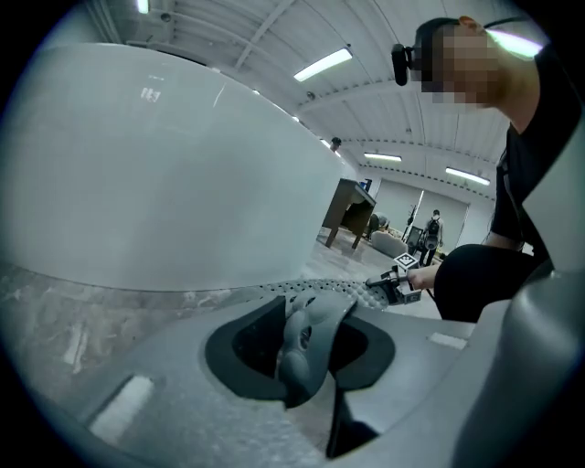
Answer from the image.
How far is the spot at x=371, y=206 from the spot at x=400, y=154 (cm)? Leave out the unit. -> 317.5
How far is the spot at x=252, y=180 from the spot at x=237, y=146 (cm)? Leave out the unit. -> 9.2
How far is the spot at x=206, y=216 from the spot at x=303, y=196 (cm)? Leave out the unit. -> 31.0
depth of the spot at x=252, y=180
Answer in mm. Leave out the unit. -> 340
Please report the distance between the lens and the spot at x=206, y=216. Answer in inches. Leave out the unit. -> 11.9
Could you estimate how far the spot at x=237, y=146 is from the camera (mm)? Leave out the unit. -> 278
